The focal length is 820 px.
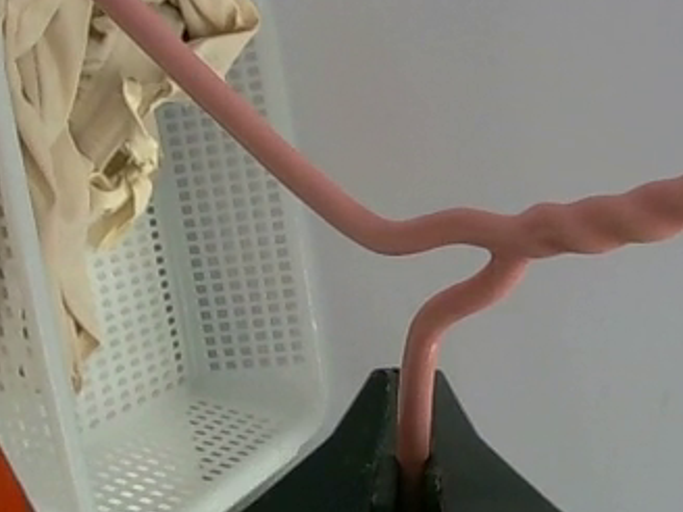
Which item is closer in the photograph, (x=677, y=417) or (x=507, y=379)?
(x=677, y=417)

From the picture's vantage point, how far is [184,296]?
64.0 cm

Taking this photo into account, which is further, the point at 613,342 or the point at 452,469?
the point at 613,342

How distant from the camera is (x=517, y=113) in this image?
0.546 meters

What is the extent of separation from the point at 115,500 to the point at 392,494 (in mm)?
437

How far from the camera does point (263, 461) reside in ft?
1.814

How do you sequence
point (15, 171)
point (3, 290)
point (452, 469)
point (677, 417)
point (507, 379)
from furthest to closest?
point (507, 379)
point (677, 417)
point (3, 290)
point (15, 171)
point (452, 469)

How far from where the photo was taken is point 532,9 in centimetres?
52.8

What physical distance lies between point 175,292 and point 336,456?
553 mm

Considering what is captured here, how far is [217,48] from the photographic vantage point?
1.534ft

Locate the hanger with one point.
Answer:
(561,229)

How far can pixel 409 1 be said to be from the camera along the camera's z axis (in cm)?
56.4

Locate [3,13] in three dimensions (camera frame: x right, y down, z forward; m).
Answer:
(-0.158, -0.113, 0.395)

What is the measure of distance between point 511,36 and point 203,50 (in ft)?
0.682

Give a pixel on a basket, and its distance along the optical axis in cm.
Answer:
(225, 344), 64.3 cm

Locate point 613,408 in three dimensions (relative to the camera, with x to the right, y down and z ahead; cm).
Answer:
(19.2, 10.8, 55.8)

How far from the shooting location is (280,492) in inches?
3.53

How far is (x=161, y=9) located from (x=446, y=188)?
22.7cm

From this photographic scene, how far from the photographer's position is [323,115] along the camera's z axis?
60.9cm
